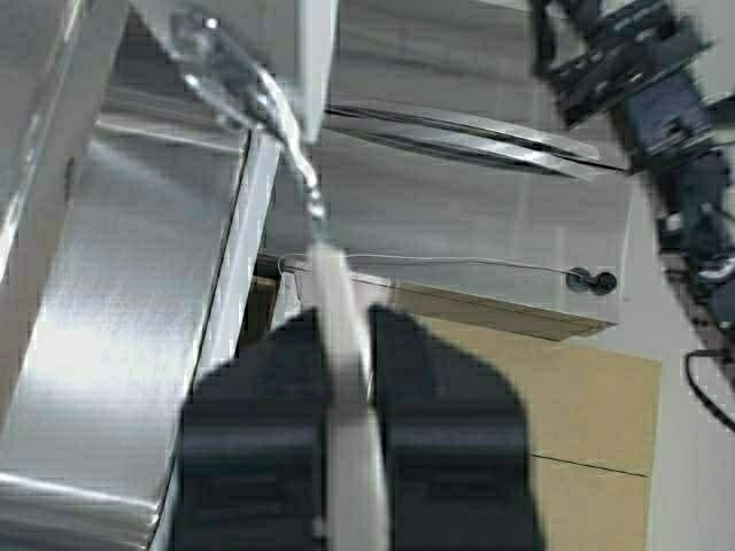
Which of the spot at pixel [428, 162] and the spot at pixel [113, 331] is the camera farther from?
=> The spot at pixel [428, 162] is more distant.
Can you measure the spot at pixel [673, 390] to the spot at pixel [113, 331]?
=> My estimate is 6.1 feet.
Find the depth of the spot at pixel [424, 203].
=> I'd say 6.0 feet.
